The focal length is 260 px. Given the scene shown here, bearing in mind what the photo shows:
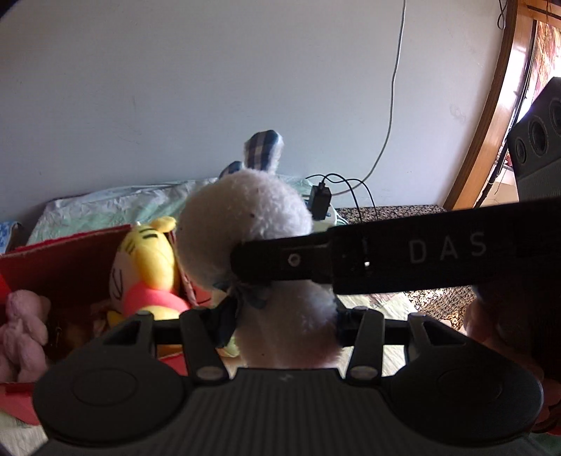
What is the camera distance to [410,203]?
3.653 feet

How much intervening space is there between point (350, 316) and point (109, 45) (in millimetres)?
659

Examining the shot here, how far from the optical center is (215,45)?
1.520ft

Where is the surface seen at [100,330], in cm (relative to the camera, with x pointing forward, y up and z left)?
(25.1, -12.4, 24.1)

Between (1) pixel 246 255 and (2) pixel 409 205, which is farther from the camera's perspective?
(2) pixel 409 205

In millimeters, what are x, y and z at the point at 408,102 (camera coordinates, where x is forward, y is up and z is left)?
(765, 460, -420)

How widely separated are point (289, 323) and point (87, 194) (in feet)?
2.14

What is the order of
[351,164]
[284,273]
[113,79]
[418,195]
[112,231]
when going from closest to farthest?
[284,273], [112,231], [113,79], [351,164], [418,195]

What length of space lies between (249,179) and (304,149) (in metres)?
0.66

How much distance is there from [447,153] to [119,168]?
1.27 meters

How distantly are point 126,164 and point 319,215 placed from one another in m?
0.49

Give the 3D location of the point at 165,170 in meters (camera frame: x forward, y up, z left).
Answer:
(0.605, 0.162, 0.317)

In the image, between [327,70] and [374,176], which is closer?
[327,70]

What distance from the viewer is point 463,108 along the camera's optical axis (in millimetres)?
870

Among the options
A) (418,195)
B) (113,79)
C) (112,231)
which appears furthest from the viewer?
(418,195)

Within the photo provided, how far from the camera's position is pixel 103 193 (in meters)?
0.52

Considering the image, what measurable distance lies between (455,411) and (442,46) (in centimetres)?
108.7

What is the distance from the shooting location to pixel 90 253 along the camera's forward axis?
267 mm

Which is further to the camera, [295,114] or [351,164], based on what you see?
[351,164]

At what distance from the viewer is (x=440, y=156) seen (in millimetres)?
1003

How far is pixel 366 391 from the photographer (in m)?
0.05

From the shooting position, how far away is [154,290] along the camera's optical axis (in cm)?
21.8

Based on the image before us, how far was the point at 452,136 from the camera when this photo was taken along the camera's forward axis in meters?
0.95
